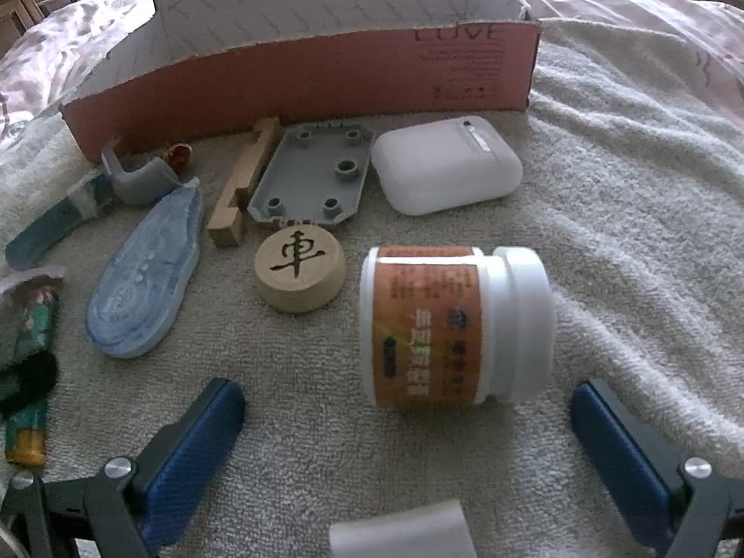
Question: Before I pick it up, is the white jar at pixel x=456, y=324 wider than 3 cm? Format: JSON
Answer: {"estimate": true}

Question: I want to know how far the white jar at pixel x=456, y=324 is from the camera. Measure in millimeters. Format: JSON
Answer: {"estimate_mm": 81}

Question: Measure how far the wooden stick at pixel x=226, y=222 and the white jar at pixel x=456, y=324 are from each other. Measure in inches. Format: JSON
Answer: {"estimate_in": 3.9}

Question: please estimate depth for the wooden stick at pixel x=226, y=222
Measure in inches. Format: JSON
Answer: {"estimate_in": 5.4}

